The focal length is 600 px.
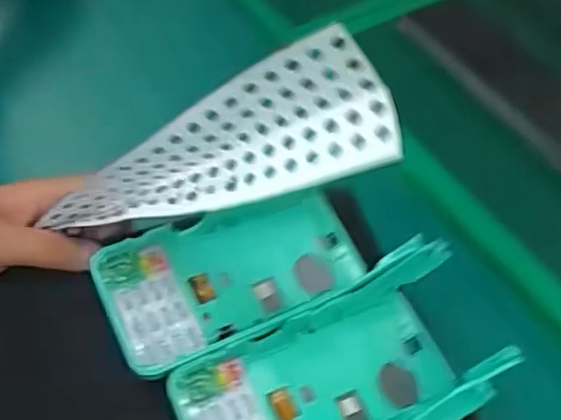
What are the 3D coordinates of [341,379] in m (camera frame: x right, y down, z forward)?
(0.033, 0.094, 0.333)

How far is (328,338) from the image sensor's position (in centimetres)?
34.1

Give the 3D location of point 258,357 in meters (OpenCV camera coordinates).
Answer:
(-0.012, 0.080, 0.327)

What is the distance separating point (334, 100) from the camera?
0.27m

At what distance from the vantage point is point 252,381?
12.59 inches

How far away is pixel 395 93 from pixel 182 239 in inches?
10.94

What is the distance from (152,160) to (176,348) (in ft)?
0.33

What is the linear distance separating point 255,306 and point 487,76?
0.32m

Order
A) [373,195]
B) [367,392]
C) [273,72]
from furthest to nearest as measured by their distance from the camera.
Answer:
[373,195]
[367,392]
[273,72]

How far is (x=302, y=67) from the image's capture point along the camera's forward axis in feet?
0.84

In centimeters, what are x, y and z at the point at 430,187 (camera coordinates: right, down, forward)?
(10.4, -1.6, 42.4)

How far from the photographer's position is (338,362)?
1.107 feet

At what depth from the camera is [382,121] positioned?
255 millimetres

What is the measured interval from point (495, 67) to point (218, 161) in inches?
13.25

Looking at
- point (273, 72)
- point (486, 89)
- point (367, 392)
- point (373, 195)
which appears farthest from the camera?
point (486, 89)

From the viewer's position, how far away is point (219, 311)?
337mm

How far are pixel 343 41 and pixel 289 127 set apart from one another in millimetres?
53

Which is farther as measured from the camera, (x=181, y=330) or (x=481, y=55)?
(x=481, y=55)

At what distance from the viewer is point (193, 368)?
0.31m

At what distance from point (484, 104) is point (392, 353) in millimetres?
275

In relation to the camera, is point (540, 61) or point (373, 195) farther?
point (540, 61)

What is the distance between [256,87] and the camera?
26.8cm

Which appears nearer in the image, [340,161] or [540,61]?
[340,161]
